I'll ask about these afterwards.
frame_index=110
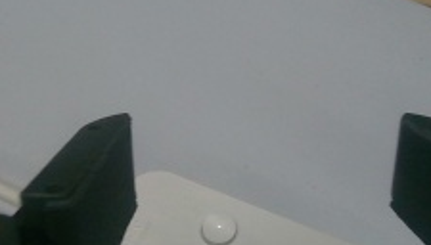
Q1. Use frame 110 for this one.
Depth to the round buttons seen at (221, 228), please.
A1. Approximately 17.1 cm.

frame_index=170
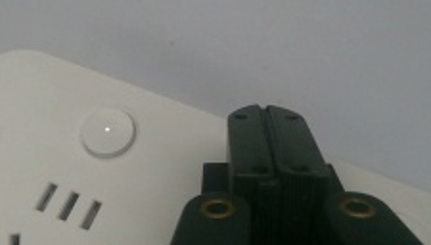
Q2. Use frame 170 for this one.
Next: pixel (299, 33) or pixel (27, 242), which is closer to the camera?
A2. Pixel (27, 242).

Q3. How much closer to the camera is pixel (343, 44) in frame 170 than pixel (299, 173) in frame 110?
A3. 5.6 cm.

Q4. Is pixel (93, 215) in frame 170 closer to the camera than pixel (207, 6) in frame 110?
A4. Yep.

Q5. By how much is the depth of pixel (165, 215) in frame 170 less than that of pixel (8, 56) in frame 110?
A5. 17.0 cm.

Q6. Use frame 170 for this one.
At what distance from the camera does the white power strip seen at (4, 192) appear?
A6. Approximately 10.6 cm.

